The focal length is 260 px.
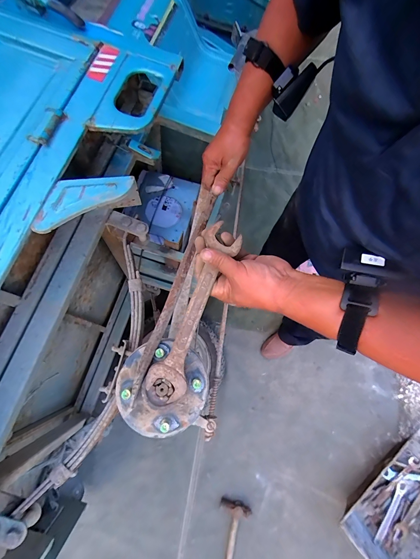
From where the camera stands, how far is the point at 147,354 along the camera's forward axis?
0.384m

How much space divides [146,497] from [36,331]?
3.188ft

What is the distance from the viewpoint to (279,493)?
1.022 metres

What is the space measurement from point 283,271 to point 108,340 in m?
0.896

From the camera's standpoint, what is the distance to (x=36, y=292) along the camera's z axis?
471 millimetres

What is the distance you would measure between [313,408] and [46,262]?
3.732 feet

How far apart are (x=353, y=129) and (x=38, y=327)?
53.7cm

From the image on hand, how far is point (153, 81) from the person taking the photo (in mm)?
606

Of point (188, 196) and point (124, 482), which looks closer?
point (188, 196)

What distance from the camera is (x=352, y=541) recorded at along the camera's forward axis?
89.9cm

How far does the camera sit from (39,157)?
422mm

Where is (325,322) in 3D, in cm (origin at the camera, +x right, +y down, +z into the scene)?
(13.2, 4.9, 29.5)

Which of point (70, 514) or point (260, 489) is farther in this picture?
point (260, 489)

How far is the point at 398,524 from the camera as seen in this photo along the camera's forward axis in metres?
0.974

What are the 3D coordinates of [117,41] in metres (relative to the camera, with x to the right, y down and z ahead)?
(-0.186, -0.479, 0.519)

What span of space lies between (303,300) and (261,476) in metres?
1.065

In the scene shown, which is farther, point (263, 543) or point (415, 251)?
point (263, 543)

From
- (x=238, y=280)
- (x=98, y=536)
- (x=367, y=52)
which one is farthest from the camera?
(x=98, y=536)

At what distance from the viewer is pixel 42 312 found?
0.467m

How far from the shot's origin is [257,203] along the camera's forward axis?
4.371ft

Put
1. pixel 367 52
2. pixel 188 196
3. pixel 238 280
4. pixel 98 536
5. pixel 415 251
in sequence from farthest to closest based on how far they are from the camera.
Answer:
pixel 98 536, pixel 188 196, pixel 238 280, pixel 415 251, pixel 367 52

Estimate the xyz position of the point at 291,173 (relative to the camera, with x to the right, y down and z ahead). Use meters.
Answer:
(0.432, -0.560, 1.363)

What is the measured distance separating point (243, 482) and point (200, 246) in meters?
1.094
